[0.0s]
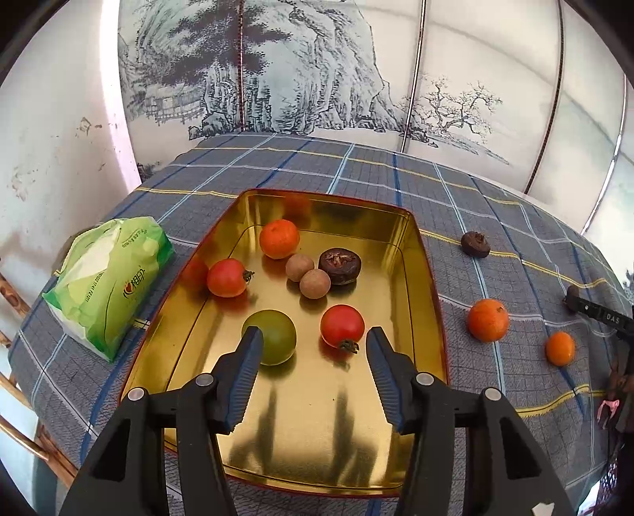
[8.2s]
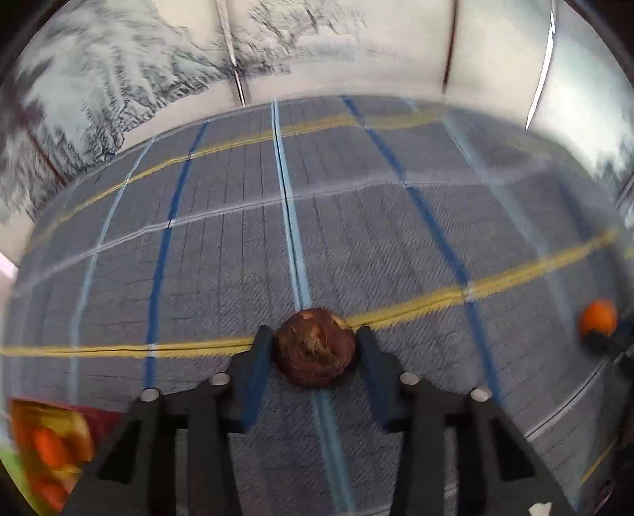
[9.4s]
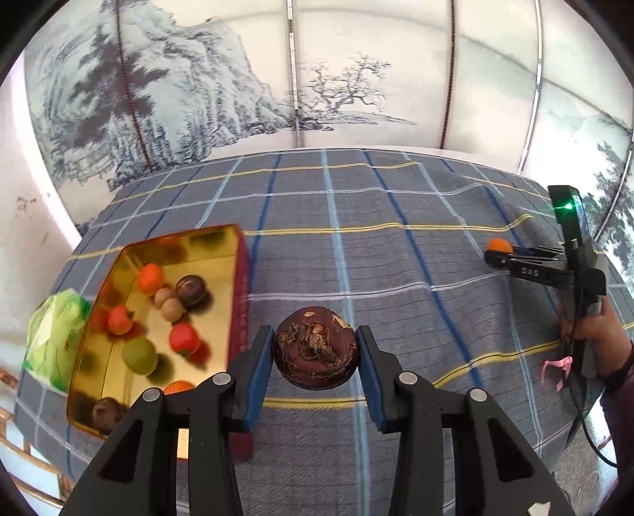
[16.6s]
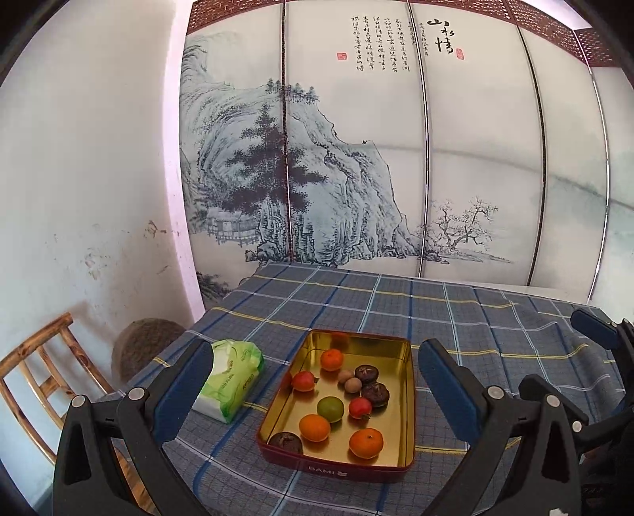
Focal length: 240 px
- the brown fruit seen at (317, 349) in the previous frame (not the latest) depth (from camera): 0.093m
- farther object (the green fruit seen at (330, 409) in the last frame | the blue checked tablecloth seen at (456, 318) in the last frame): the blue checked tablecloth
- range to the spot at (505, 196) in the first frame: 0.428m
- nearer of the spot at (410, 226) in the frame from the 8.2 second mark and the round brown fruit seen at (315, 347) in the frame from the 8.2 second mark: the round brown fruit seen at (315, 347) in the frame from the 8.2 second mark
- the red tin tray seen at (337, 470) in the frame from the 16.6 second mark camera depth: 0.193m
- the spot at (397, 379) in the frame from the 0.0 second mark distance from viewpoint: 0.077m
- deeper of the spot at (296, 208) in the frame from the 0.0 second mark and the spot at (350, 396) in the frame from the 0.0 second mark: the spot at (296, 208) in the frame from the 0.0 second mark
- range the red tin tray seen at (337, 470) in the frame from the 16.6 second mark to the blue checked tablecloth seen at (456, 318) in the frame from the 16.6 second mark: 0.451m
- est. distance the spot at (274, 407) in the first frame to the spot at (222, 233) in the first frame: 0.149m
